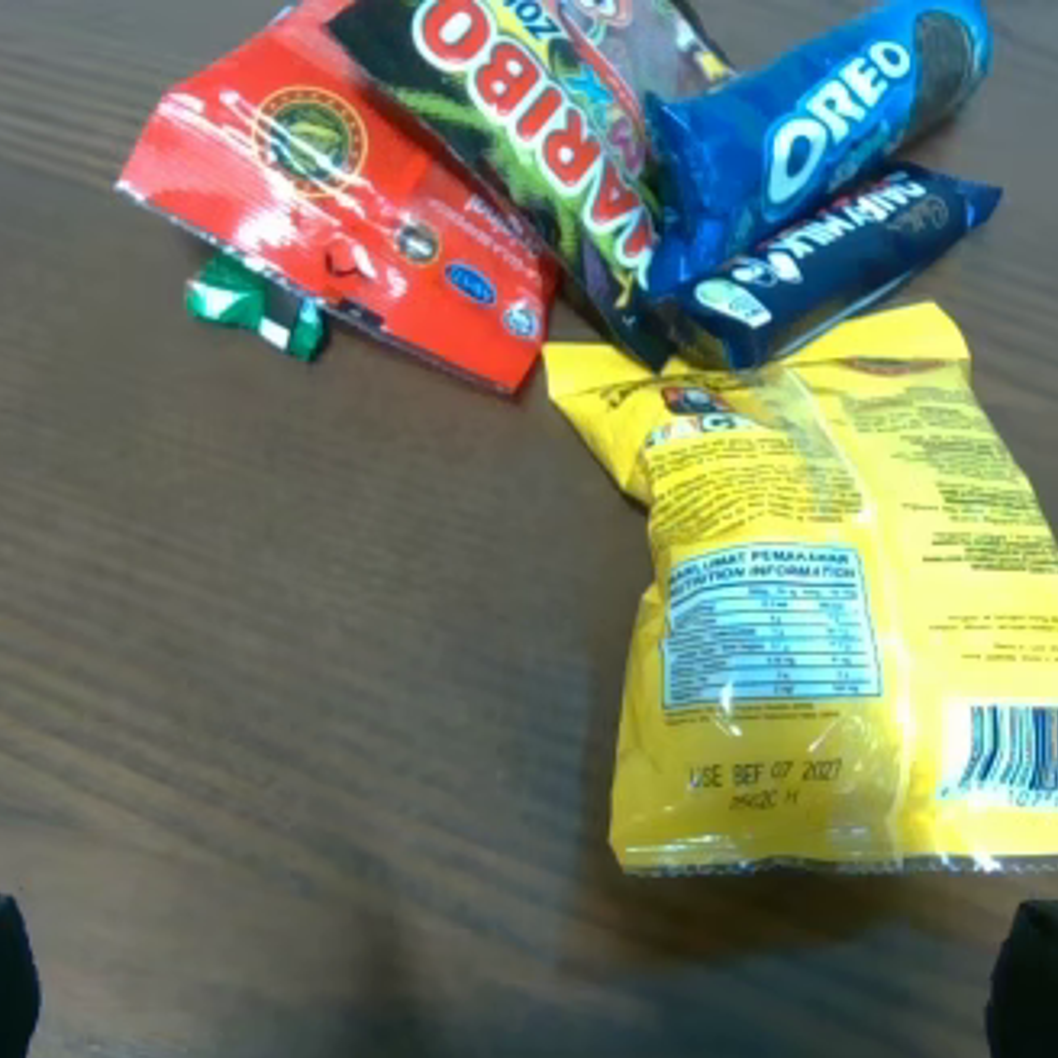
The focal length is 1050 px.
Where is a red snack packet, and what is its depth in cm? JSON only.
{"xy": [279, 162], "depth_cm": 26.3}
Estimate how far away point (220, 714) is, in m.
0.221
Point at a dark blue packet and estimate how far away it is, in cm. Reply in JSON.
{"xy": [824, 272], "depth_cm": 28.5}
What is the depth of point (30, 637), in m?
0.227
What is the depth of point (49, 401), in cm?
26.6
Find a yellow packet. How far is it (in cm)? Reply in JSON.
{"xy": [872, 724], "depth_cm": 19.2}
